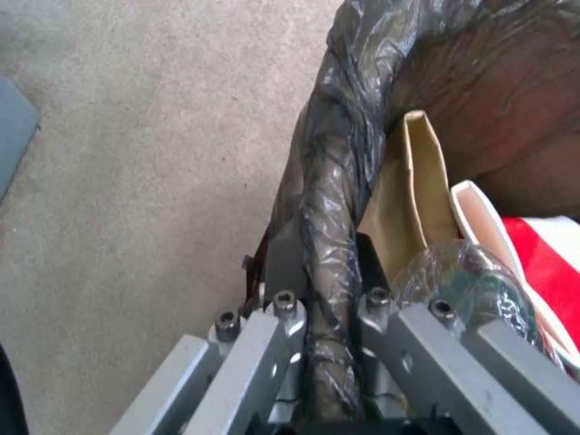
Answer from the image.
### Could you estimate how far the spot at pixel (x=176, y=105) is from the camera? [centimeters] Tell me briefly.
Roughly 37.5 cm.

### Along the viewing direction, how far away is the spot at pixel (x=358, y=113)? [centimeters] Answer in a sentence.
Its depth is about 13.5 cm.

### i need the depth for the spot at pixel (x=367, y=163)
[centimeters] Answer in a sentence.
That's 13.7 cm.

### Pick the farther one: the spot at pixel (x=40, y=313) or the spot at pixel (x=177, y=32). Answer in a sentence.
The spot at pixel (x=177, y=32) is farther.

